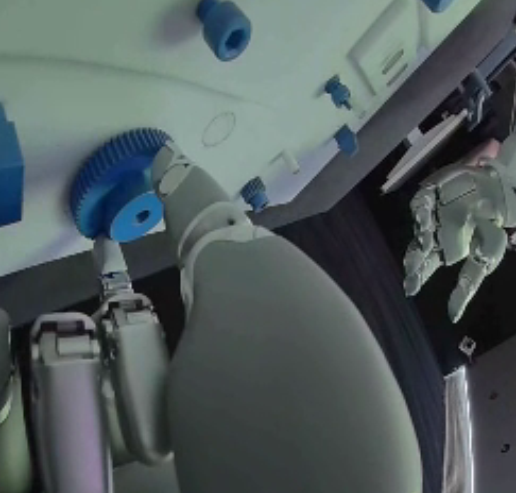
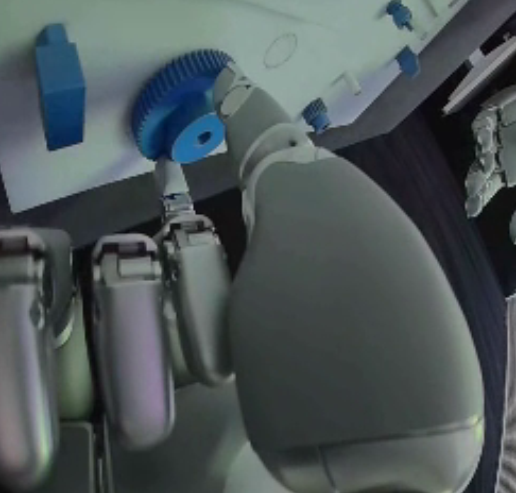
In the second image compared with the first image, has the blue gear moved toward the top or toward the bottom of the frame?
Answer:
Toward the top
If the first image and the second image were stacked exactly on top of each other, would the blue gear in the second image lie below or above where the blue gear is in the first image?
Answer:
Above
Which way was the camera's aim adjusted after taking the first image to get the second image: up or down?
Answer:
Down
